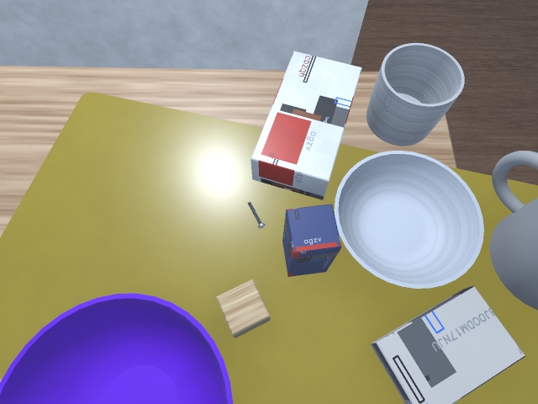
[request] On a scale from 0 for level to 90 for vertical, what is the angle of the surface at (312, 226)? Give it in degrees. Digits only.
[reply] 0
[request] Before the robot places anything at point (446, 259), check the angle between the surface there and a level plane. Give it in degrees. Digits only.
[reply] 51
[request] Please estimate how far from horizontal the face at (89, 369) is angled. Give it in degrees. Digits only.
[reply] 39
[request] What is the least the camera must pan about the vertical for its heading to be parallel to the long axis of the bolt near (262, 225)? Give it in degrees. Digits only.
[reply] 27
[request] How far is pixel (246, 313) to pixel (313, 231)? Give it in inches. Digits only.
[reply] 2.9
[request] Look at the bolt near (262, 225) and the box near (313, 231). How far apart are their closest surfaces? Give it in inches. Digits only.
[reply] 0.7
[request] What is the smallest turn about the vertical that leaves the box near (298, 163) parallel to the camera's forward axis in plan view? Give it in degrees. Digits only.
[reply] 18
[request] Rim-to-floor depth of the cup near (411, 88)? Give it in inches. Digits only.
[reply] 2.2
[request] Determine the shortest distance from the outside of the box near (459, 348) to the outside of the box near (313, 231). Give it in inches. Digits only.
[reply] 2.3
